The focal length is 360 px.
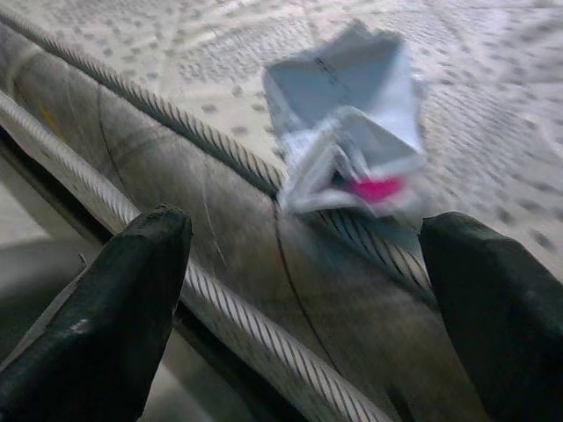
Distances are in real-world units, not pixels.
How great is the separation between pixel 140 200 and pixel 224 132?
0.071 metres

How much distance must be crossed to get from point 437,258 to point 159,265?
0.225 ft

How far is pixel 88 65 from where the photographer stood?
237mm

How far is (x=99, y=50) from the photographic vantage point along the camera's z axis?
0.256 meters

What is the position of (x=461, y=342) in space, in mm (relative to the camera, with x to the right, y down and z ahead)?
(42, 31, 84)

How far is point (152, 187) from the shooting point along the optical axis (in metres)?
0.201

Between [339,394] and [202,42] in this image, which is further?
[202,42]

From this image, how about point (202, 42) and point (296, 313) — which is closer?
point (296, 313)

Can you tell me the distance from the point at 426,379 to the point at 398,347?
13 mm

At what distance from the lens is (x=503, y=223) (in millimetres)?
139

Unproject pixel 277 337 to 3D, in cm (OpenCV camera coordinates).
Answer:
(-0.2, 6.0, 16.9)

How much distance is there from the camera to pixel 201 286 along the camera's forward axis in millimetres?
196

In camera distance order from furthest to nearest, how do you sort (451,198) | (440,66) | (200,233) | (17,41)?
1. (17,41)
2. (440,66)
3. (200,233)
4. (451,198)

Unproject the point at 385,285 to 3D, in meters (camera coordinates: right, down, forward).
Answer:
(0.036, 0.026, 0.124)

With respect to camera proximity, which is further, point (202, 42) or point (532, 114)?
point (202, 42)

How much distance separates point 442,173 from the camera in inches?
6.27

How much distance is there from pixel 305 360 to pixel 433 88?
165 mm

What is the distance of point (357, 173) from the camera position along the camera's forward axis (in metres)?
0.120

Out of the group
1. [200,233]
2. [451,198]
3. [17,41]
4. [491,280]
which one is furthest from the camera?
[17,41]

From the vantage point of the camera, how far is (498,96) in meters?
0.200

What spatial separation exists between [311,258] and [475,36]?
0.215 meters

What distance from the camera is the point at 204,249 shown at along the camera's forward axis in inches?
7.25

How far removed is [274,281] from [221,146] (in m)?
0.071
